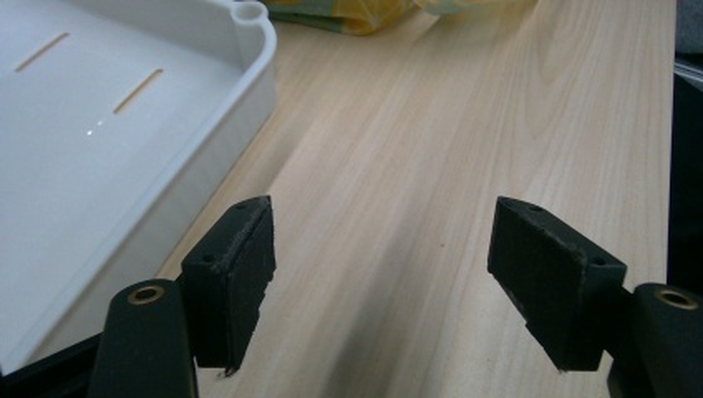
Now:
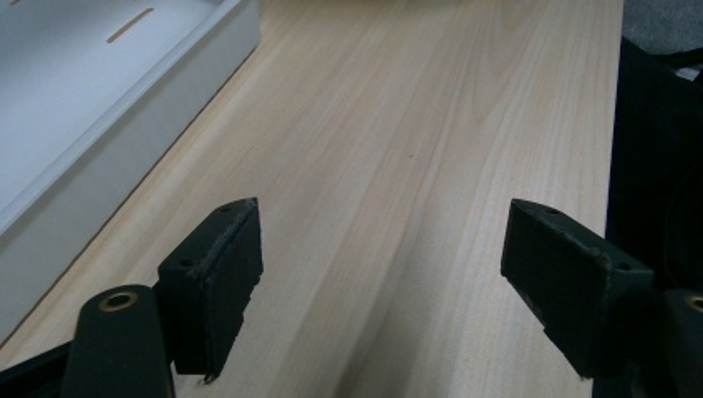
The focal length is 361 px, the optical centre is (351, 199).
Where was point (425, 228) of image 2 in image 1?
[463, 330]
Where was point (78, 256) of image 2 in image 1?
hidden
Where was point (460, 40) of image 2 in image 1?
[494, 94]
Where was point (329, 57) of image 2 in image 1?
[351, 120]
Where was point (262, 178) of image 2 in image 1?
[282, 272]
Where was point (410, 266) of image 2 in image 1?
[448, 379]
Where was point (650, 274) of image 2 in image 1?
on the gripper
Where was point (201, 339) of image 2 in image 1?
on the gripper
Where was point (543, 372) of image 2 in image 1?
out of view
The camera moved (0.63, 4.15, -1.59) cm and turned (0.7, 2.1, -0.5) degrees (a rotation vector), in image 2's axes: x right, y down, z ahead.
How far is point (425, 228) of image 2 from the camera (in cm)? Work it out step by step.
Match in image 1: (463, 330)
Lens distortion: small
Corrected for the turn = (463, 330) rotated by (-0.7, -2.1, 0.5) degrees = (448, 335)
Parallax in y = 335 - 228 = 107 px
Pixels from centre = 335 - 199 = 136 px
Depth = (focal length * move down - pixels from centre * move ahead) / parallax = (361 * 4.15 - 136 * (-1.59)) / 107 = (1498.15 - (-216.24)) / 107 = 1714.39 / 107 = 16.0 cm
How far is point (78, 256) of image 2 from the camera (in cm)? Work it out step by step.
Match in image 1: hidden, so can't triangulate
Depth ~ 14.0 cm
